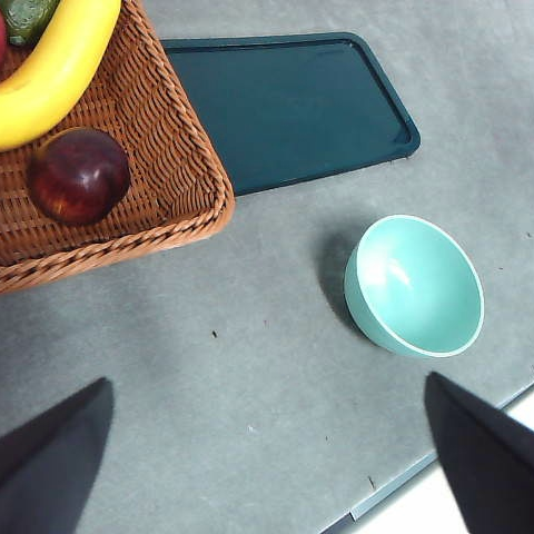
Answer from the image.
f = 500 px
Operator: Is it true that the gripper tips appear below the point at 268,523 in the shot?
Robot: No.
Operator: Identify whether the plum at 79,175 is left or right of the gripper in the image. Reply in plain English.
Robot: Compared with the jaws, the plum at 79,175 is off to the left.
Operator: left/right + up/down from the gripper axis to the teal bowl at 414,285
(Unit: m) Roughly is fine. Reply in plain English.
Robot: To line the gripper up with the teal bowl at 414,285 in its own frame, it should move 0.13 m to the right and 0.10 m down.
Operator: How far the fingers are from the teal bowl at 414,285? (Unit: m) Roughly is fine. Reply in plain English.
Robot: Measured from the fingertips, the teal bowl at 414,285 is 0.36 m away.
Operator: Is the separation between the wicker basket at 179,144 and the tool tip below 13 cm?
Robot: No
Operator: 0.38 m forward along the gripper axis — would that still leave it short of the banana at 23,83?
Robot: No
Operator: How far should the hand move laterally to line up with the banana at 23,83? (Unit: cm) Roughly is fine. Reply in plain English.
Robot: To line the gripper up with the banana at 23,83, it needs to move 16 cm to the left.
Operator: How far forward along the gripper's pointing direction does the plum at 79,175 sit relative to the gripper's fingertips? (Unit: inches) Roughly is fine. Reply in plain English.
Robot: In the gripper's forward direction, the gap from the tips to the plum at 79,175 measures 8 in.
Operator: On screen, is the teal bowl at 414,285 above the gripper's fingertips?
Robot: Yes.
